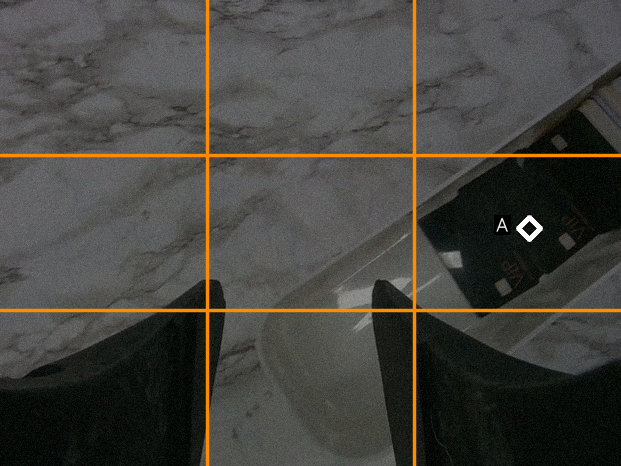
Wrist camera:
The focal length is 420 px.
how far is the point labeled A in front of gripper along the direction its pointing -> 0.125 m
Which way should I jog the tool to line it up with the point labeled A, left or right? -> right
